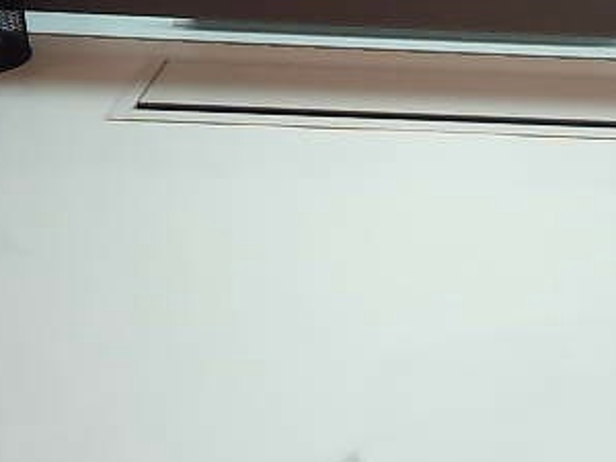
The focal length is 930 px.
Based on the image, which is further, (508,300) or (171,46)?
(171,46)

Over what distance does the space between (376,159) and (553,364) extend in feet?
0.670

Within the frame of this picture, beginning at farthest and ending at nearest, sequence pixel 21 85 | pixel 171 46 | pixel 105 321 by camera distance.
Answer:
pixel 171 46, pixel 21 85, pixel 105 321

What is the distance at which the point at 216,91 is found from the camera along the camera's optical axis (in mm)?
640

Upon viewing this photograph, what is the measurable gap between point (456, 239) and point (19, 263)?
0.206 metres

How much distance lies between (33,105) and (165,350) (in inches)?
10.99

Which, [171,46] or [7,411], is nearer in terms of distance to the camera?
[7,411]

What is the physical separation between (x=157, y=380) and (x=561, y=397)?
6.22 inches

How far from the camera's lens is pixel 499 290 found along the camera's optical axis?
42.8 cm

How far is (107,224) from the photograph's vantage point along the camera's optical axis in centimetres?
48.8

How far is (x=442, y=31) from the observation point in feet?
2.284

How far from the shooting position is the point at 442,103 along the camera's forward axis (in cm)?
62.1

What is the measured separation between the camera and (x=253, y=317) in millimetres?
416

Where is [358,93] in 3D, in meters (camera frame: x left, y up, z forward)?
(-0.034, 0.095, 0.640)

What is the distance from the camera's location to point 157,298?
0.430 metres

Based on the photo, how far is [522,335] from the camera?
397mm

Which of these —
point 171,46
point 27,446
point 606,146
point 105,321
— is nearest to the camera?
point 27,446

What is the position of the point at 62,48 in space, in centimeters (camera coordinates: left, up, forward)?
(17.9, 13.6, 71.3)

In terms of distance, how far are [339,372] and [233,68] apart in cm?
35.1

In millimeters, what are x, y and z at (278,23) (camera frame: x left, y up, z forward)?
(23, 156, 702)

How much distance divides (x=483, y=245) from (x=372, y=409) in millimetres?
132

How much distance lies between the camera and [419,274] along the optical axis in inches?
17.38
